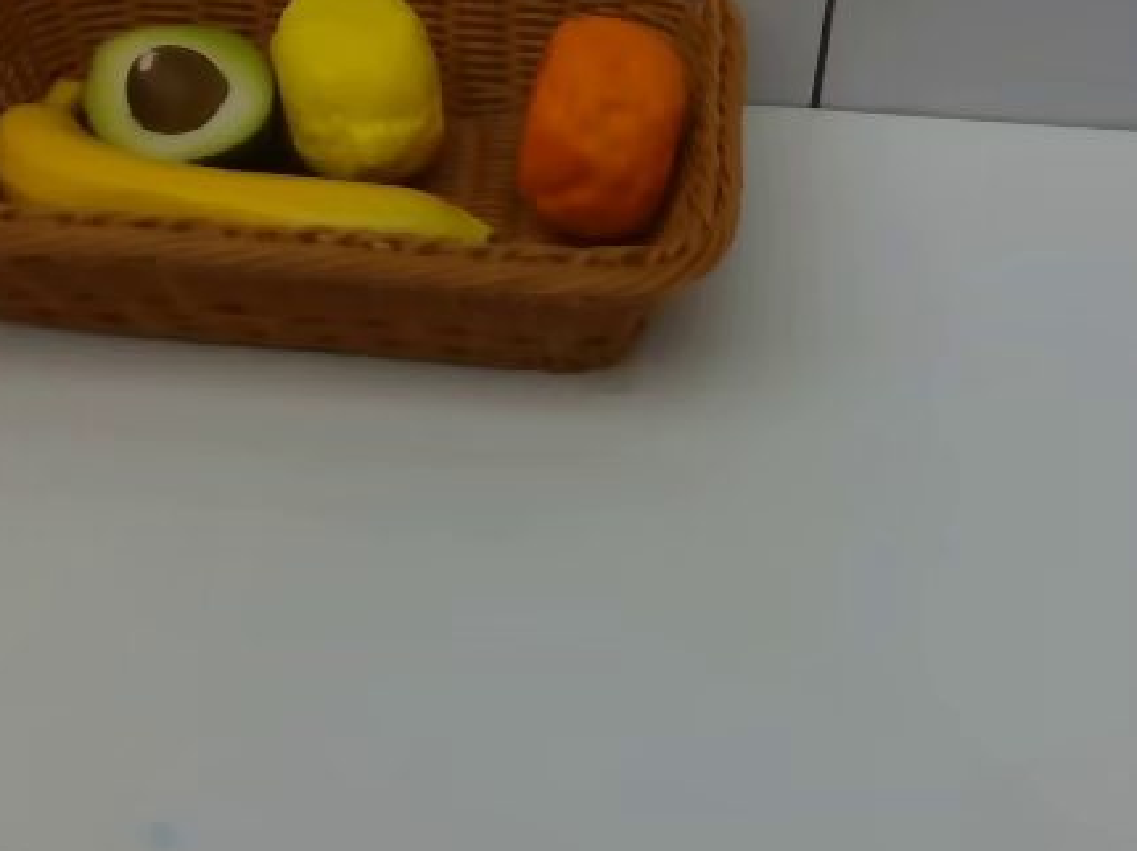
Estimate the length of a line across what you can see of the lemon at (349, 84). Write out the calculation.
Real size ≈ 5.3 cm
Opposite edges: (285, 100), (434, 65)
Apparent size = √((434 − 285)² + (100 − 65)²) = 153 px
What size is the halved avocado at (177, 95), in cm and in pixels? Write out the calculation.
Real size ≈ 6.8 cm
Opposite edges: (85, 95), (273, 95)
Apparent size = 273 − 85 = 188 px
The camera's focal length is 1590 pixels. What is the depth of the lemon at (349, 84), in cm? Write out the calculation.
Distance = focal length × real size ÷ apparent size = 1590 × 5.3 ÷ 153 = 55.1 cm
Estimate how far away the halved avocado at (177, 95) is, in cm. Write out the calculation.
Distance = focal length × real size ÷ apparent size = 1590 × 6.8 ÷ 188 = 57.5 cm
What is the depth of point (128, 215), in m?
0.493
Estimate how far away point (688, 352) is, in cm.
57.1
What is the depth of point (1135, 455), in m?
0.544
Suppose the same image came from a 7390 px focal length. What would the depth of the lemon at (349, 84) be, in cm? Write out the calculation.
Distance = focal length × real size ÷ apparent size = 7390 × 5.3 ÷ 153 = 256.0 cm
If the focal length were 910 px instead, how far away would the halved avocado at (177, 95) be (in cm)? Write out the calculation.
Distance = focal length × real size ÷ apparent size = 910 × 6.8 ÷ 188 = 32.9 cm
